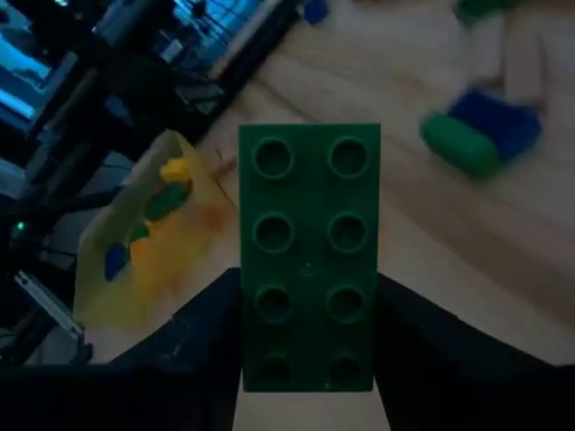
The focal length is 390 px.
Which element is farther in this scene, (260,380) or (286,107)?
(286,107)

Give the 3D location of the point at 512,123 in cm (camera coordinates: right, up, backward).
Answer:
(15.9, 6.5, -28.2)

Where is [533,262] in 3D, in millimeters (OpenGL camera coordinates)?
(157, -30, -254)

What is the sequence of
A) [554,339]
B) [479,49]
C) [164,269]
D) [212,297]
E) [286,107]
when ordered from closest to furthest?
[212,297]
[554,339]
[479,49]
[164,269]
[286,107]

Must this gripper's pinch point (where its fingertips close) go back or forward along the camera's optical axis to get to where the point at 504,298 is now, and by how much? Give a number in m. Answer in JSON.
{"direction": "forward", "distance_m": 0.145}

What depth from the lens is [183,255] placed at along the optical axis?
0.493 metres

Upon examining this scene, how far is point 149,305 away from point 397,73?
16.62 inches

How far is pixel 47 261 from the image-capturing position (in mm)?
663

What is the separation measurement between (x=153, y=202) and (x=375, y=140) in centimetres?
49.8

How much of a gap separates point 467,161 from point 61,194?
96.5cm

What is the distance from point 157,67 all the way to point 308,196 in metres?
0.574

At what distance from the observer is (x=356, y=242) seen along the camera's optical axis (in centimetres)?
8.9

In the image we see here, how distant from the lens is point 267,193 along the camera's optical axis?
3.41 inches

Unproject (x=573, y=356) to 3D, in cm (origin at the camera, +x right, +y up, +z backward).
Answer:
(15.7, -7.8, -21.9)

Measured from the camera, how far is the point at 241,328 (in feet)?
0.303

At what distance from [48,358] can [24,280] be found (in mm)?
146

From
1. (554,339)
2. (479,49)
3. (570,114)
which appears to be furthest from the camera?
(479,49)

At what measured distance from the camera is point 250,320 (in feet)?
0.299

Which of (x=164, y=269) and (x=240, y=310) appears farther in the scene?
(x=164, y=269)

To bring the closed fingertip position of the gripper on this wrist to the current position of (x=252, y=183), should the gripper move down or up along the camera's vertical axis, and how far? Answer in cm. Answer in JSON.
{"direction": "up", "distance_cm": 2.6}

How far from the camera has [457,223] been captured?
11.79 inches

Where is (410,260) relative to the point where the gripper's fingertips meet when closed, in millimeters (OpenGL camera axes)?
(90, -16, -200)

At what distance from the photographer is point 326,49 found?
0.540m

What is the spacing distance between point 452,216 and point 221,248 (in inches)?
10.78

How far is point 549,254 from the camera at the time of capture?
251 mm

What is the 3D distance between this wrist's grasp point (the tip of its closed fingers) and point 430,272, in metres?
0.212

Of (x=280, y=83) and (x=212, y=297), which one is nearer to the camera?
(x=212, y=297)
